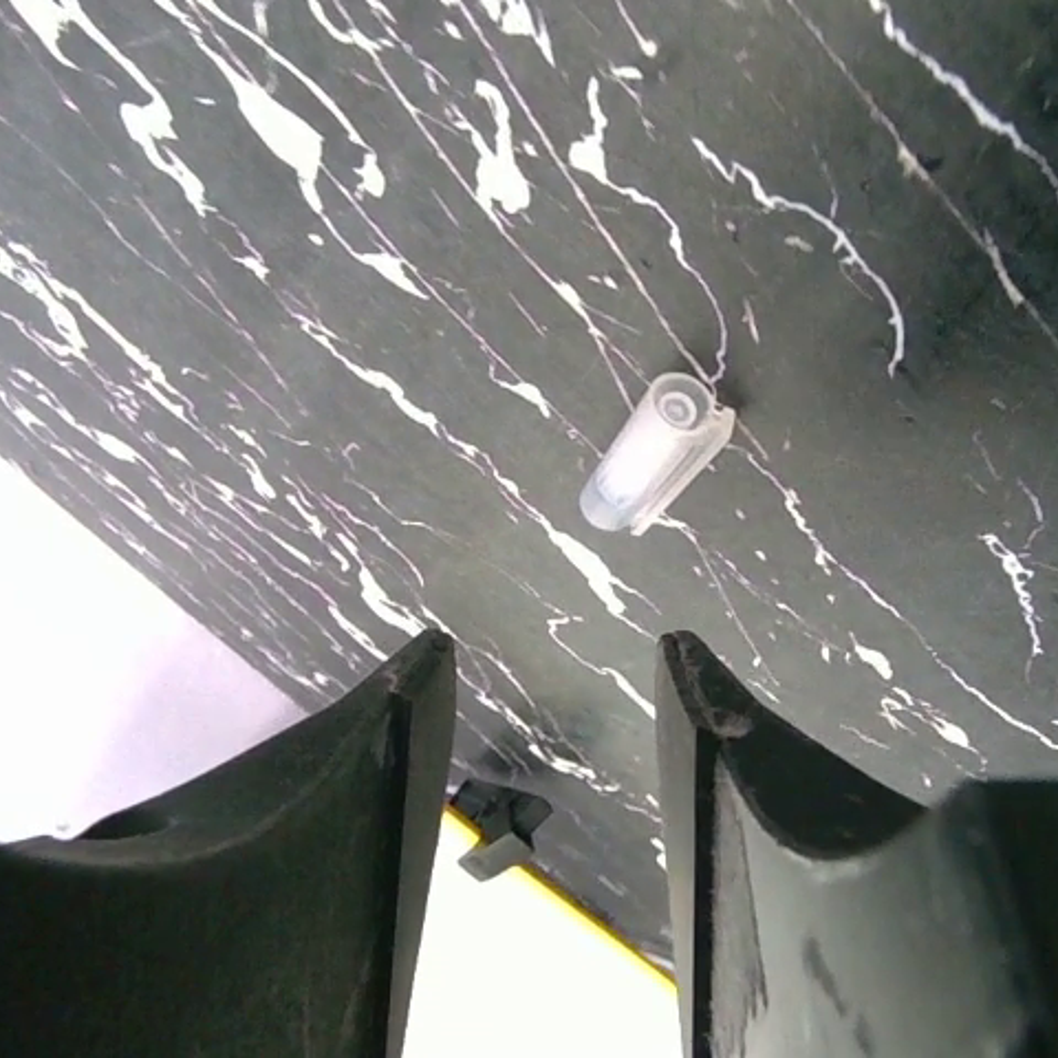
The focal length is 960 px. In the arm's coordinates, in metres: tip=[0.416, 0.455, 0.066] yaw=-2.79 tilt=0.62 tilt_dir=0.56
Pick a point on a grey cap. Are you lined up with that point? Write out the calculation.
Grey cap: at (651, 455)
Where the gripper would land if it went straight down: (672, 496)
Error right in the image ≈ -0.003 m
Error up in the image ≈ 0.013 m
Image right, in the arm's axes = (cos(yaw), sin(yaw)) = (cos(-2.79), sin(-2.79)) = (-0.939, -0.344)
Image up, in the arm's axes = (-sin(yaw), cos(yaw)) = (0.344, -0.939)
Move = error right × image right + error up × image up = -0.003 × (-0.939, -0.344) + 0.013 × (0.344, -0.939) = (0.007, -0.011) m
Target = tip + move = (0.416, 0.455) + (0.007, -0.011) = (0.423, 0.444) m
Distance to move = √(0.007² + (-0.011)²) = 0.013 m
Lined up (within 0.02 m)? 0.013 < 0.02, so yes
